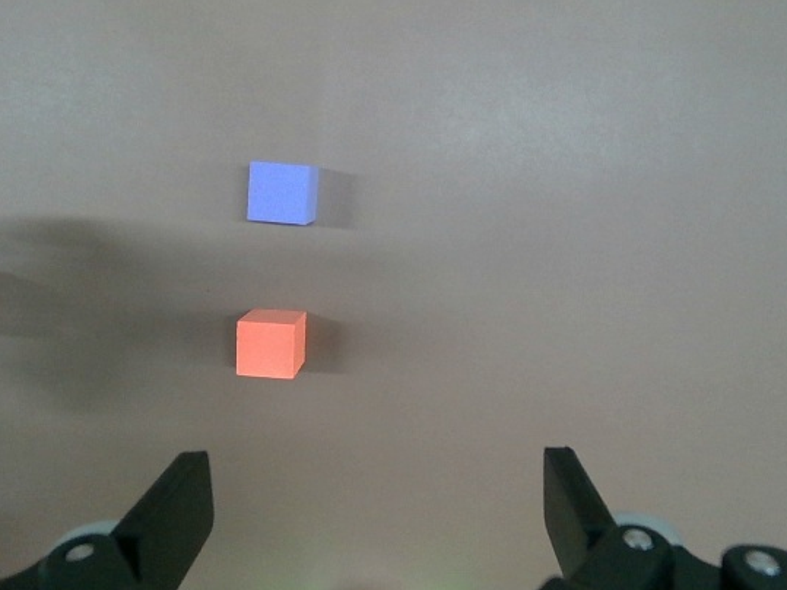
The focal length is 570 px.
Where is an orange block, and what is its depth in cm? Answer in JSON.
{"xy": [270, 335], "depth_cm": 59.7}
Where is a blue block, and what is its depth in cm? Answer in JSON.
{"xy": [283, 189], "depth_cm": 57.0}
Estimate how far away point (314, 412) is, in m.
0.67
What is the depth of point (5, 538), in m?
0.70
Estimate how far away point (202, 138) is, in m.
0.63
